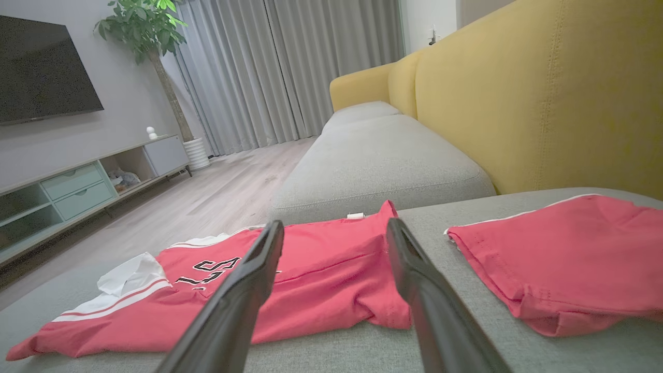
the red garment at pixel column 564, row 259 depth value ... 19.7 cm.
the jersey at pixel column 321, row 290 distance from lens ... 24.5 cm.
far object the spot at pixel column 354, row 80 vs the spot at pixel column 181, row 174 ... The spot at pixel column 181, row 174.
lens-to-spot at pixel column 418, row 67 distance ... 132.1 cm.
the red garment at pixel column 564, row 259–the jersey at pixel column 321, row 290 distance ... 20.6 cm.
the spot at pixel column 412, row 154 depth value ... 69.3 cm.
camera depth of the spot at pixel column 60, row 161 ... 191.6 cm.
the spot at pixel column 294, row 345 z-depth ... 20.9 cm.
